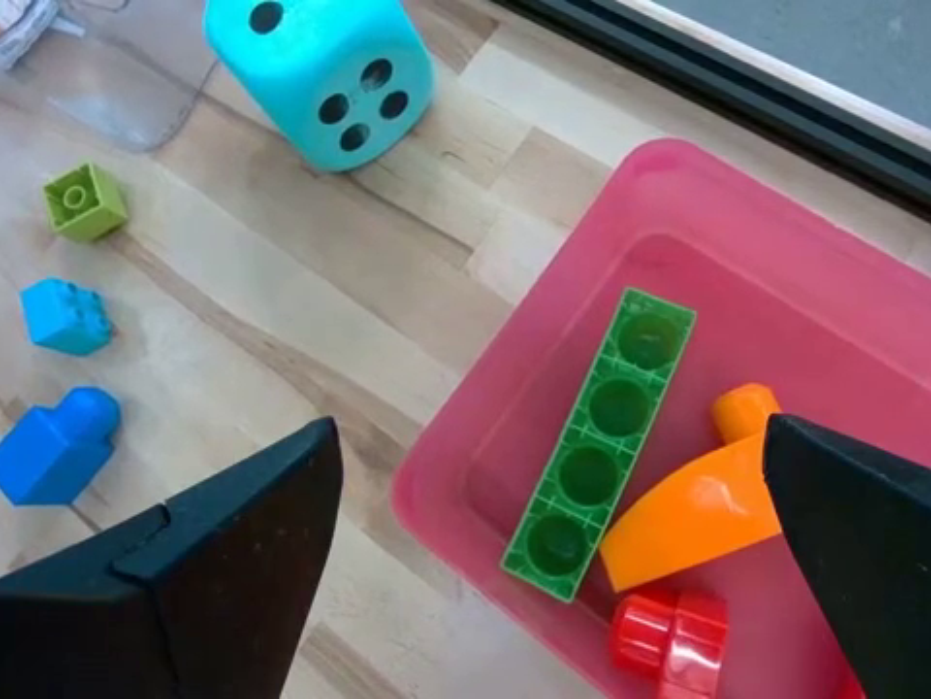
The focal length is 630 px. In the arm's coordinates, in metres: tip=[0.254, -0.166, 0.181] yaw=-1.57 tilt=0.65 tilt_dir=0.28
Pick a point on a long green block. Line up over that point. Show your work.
Long green block: pixel (598, 461)
Spot straight below the gripper: (612, 488)
Offset right in the image ≈ -0.005 m
Offset up in the image ≈ 0.012 m
Image right, in the arm's axes = (cos(yaw), sin(yaw)) = (cos(-1.57), sin(-1.57)) = (0.001, -1.000)
Image up, in the arm's axes = (-sin(yaw), cos(yaw)) = (1.000, 0.001)
Move = offset right × image right + offset up × image up = -0.005 × (0.001, -1.000) + 0.012 × (1.000, 0.001) = (0.012, 0.005) m
New position = tip + move = (0.254, -0.166) + (0.012, 0.005) = (0.266, -0.161) m
Distance to move = √(0.012² + 0.005²) = 0.013 m
Lined up to begin with (within 0.02 m)? 0.013 < 0.02, so yes
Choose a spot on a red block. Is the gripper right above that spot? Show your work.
Red block: pixel (670, 635)
Spot straight below the gripper: (612, 488)
Offset right in the image ≈ 0.019 m
Offset up in the image ≈ -0.050 m
Image right, in the arm's axes = (cos(yaw), sin(yaw)) = (cos(-1.57), sin(-1.57)) = (0.001, -1.000)
Image up, in the arm's axes = (-sin(yaw), cos(yaw)) = (1.000, 0.001)
Move = offset right × image right + offset up × image up = 0.019 × (0.001, -1.000) + (-0.050) × (1.000, 0.001) = (-0.050, -0.019) m
New position = tip + move = (0.254, -0.166) + (-0.050, -0.019) = (0.204, -0.185) m
Distance to move = √((-0.050)² + (-0.019)²) = 0.053 m
Lined up (within 0.02 m)? 0.053 ≥ 0.02, so no
